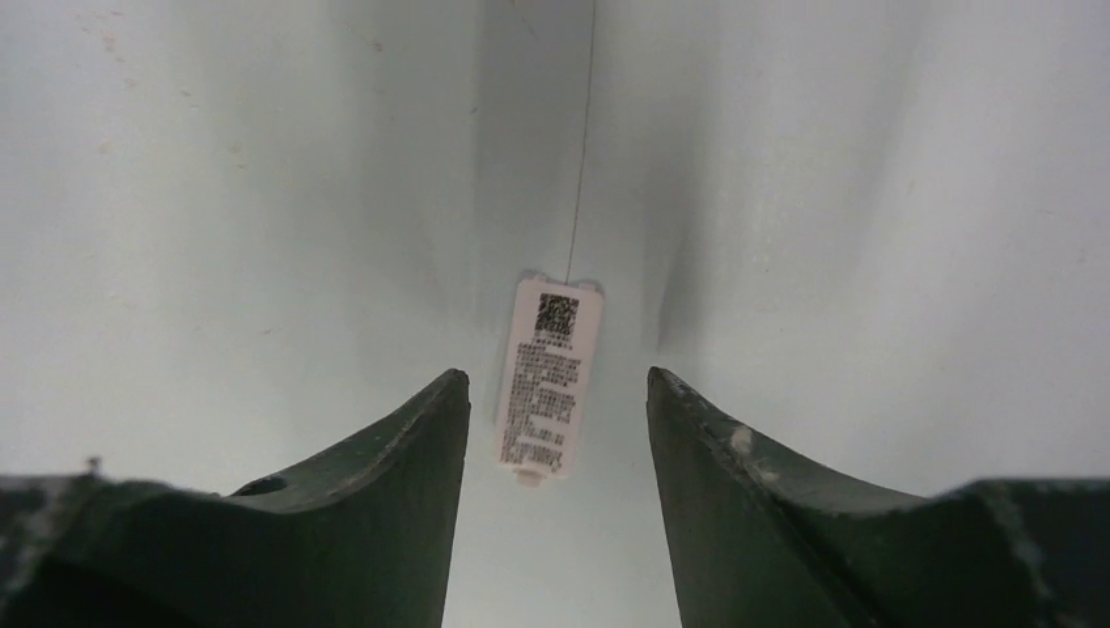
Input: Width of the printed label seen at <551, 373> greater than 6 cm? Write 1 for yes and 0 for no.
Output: 0
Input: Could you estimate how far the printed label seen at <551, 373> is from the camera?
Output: 16 cm
